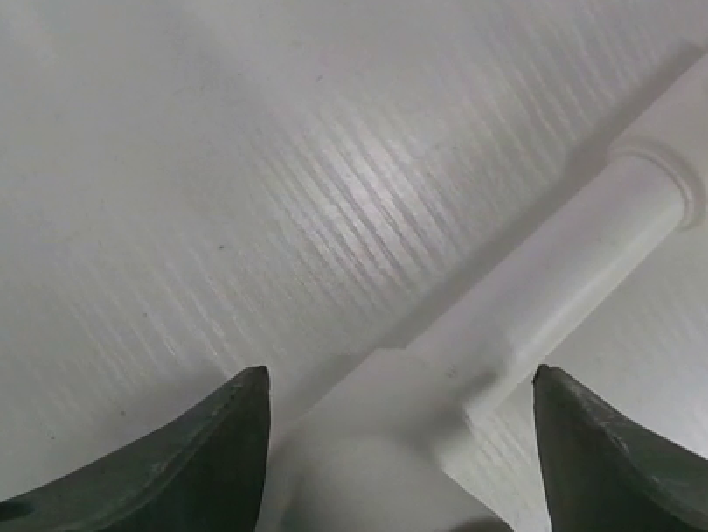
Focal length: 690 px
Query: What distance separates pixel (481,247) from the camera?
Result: 19 cm
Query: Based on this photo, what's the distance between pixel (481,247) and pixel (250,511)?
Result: 9 cm
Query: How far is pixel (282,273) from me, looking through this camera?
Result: 17 cm
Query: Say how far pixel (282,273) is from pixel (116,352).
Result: 4 cm
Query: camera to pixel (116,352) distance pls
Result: 15 cm
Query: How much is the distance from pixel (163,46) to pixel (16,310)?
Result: 7 cm
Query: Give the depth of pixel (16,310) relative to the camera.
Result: 15 cm
